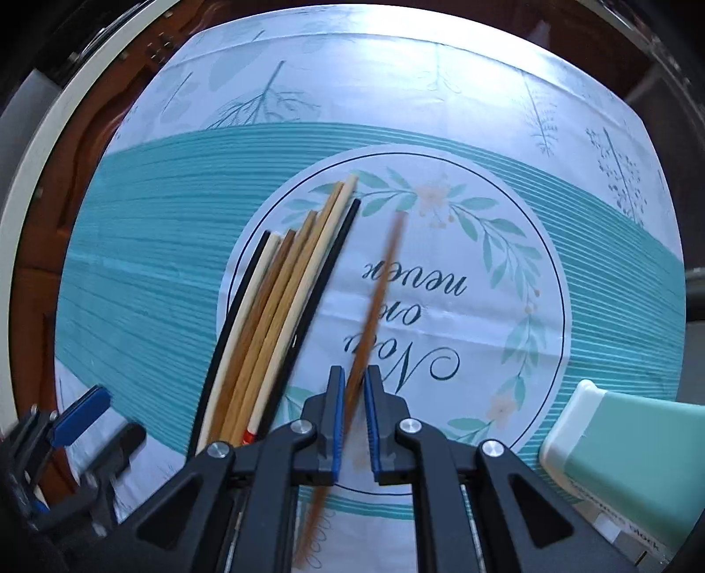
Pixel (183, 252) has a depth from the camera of 14 cm.
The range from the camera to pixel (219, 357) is 13 cm.
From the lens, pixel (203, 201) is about 14 cm away.
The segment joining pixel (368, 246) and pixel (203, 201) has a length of 11 cm.
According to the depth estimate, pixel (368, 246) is 13 cm from the camera.
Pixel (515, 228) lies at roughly 13 cm from the camera.
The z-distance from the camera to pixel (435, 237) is 13 cm.
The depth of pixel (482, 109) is 14 cm.
